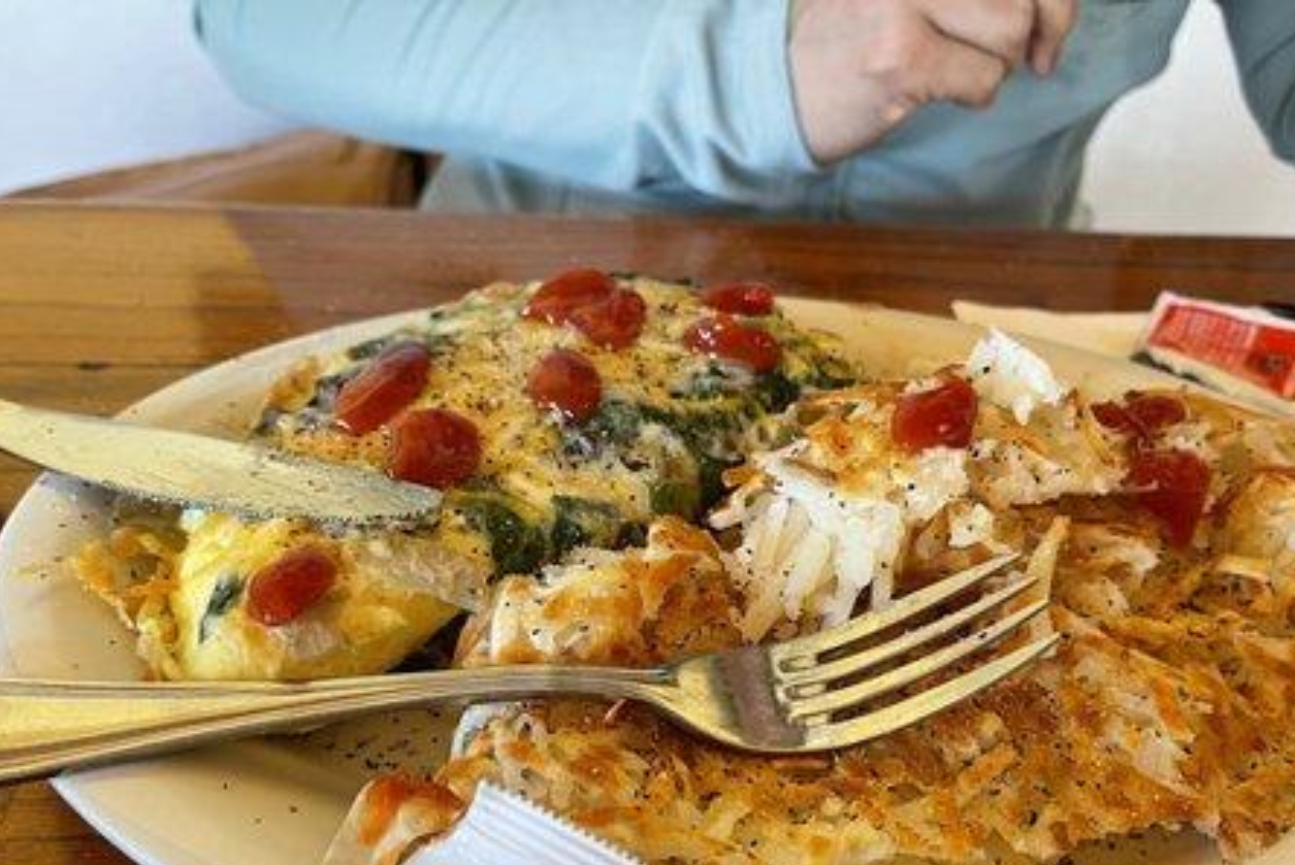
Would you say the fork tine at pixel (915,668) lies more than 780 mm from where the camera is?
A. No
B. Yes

A.

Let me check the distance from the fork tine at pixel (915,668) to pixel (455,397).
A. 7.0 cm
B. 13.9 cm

B.

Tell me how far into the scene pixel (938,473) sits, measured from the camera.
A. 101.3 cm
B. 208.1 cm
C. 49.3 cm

C.

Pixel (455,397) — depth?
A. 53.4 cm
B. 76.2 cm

A.

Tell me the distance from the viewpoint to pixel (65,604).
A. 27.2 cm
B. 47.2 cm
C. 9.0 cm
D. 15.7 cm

B.

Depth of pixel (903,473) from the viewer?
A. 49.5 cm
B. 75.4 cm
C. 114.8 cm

A.

